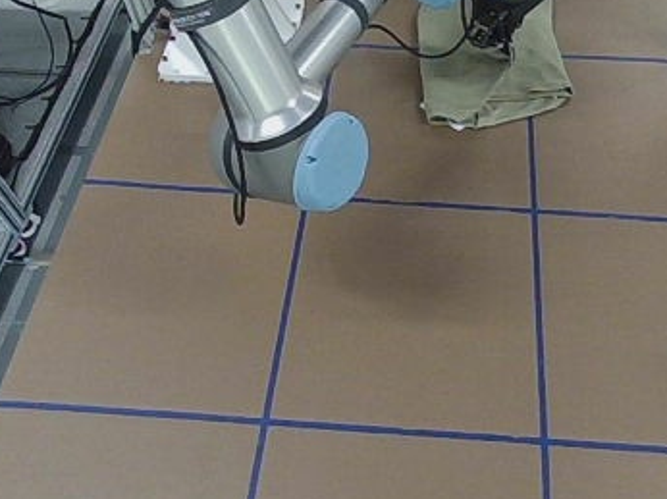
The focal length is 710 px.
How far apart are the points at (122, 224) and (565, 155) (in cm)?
79.4
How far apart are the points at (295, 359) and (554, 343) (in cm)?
39.5
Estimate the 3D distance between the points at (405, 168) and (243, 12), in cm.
61.3
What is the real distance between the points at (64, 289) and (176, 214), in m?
0.213
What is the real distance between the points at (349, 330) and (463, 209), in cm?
29.9
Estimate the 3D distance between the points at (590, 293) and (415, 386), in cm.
32.4
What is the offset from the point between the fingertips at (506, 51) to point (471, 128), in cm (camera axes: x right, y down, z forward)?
-6.0, 13.6, 4.1
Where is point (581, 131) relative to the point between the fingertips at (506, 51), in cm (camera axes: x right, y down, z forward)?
14.8, 14.3, 4.1
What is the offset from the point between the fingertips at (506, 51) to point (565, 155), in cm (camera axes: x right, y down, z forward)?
11.1, 19.0, 0.5
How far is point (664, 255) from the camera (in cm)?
118.7
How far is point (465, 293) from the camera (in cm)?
114.3
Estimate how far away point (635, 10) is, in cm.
155.5
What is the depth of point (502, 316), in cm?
111.8
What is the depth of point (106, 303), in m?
1.131
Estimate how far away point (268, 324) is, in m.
1.113
